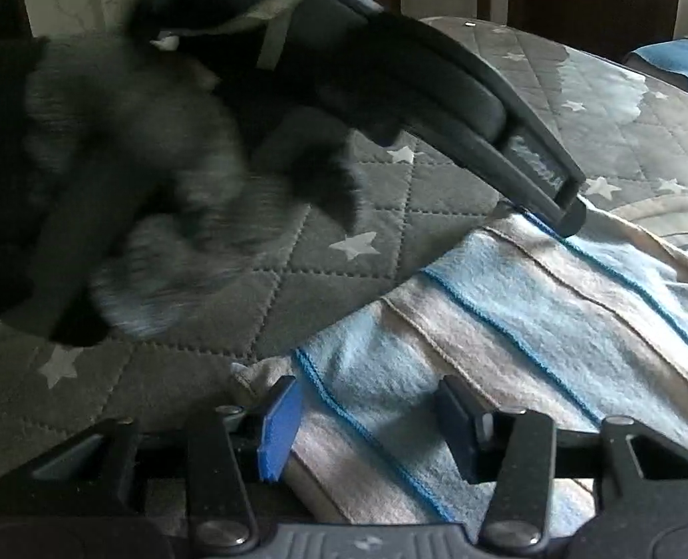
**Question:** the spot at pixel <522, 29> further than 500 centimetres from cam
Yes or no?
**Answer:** no

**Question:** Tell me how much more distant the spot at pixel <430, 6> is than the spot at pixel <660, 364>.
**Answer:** roughly 227 centimetres

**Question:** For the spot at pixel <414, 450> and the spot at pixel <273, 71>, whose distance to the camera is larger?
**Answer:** the spot at pixel <414, 450>

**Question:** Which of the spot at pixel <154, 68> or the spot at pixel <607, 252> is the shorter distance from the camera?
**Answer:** the spot at pixel <154, 68>

